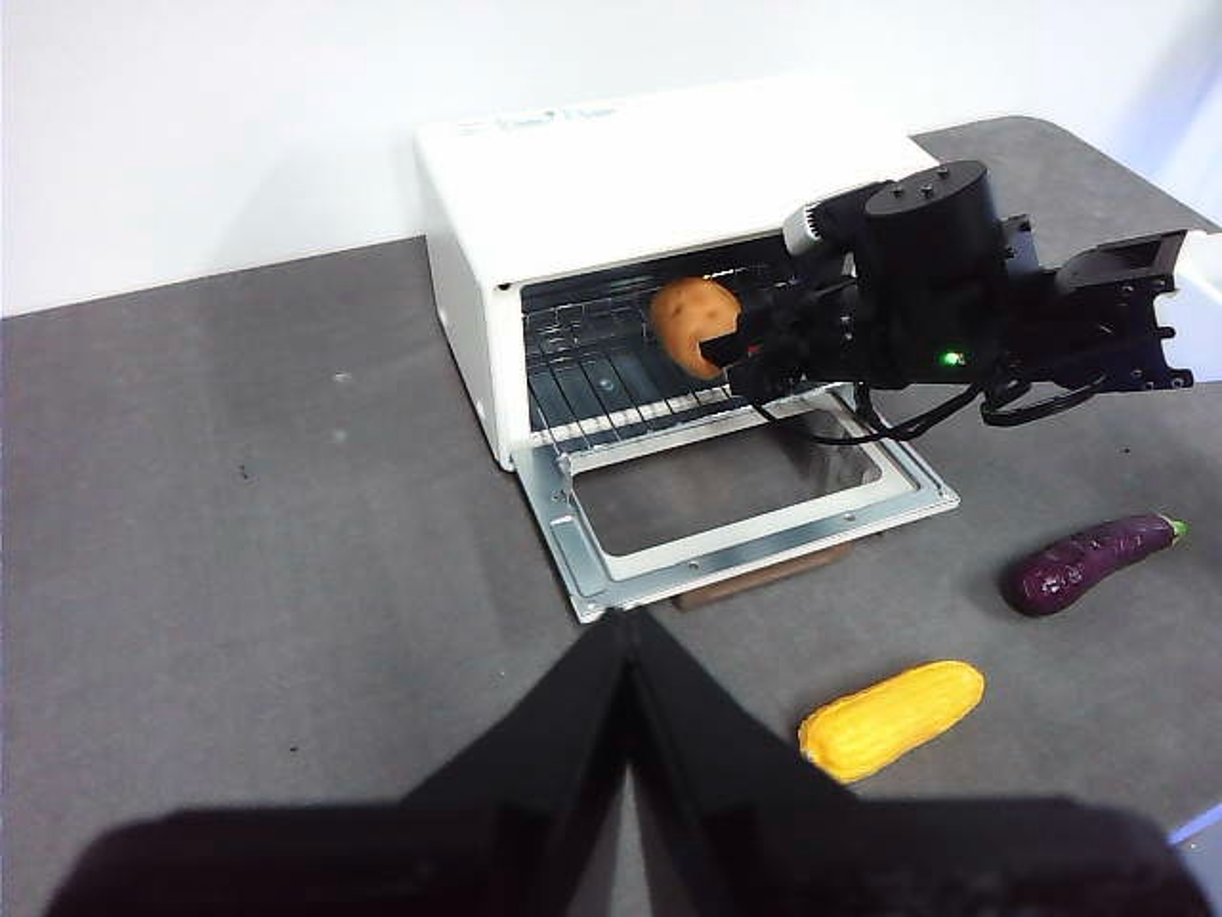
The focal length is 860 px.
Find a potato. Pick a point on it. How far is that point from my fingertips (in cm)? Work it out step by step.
Where the fingertips would meet: pixel (631, 668), depth ≈ 12.3 cm
Potato: pixel (690, 319), depth ≈ 63.3 cm
Forward = object depth − fingertip depth = 63.3 − 12.3 = 51.0 cm
Right of the fingertips ≈ 4.7 cm
Down from the fingertips ≈ -13.2 cm
Distance = √(forward² + right² + down²) = √(51.0² + 4.7² + (-13.2)²) = 52.9 cm
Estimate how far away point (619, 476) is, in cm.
68.9
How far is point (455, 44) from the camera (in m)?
0.792
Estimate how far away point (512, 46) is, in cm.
81.2
